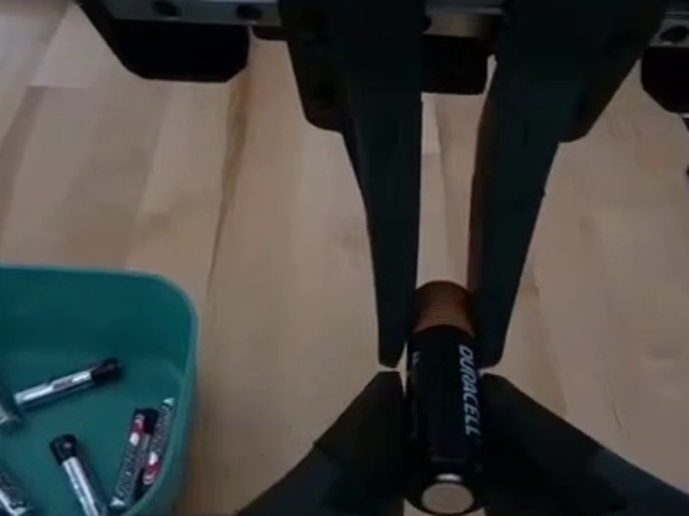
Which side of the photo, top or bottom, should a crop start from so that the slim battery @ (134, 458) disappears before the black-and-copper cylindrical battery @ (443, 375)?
bottom
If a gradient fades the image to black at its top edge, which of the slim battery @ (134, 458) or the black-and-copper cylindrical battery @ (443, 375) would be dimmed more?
the black-and-copper cylindrical battery
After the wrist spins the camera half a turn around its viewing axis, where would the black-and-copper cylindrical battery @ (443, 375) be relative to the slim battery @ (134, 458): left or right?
left
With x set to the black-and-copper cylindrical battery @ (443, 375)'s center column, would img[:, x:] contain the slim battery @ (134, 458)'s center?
no
